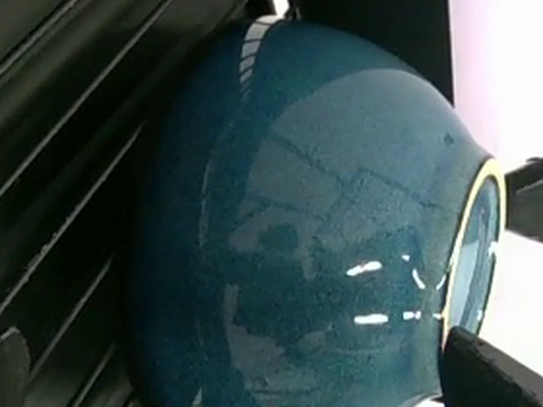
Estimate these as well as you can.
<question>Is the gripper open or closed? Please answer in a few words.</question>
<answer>It appears to be open.</answer>
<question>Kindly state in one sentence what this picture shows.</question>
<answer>The picture shows a close view of a glossy blue, rounded ceramic vessel with a tan rim, positioned beside a dark, ridged surface, with dark gripper parts at the edges of the frame.</answer>
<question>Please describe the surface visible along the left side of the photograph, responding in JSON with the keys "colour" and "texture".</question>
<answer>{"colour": "black", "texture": "parallel ridges or grooves"}</answer>
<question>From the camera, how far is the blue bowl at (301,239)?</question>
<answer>17.8cm.</answer>
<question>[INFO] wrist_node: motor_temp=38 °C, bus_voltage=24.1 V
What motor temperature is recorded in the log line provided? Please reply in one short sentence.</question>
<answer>The recorded motor temperature is 38 °C.</answer>
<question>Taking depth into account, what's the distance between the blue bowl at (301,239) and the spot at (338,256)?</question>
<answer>1.0cm.</answer>
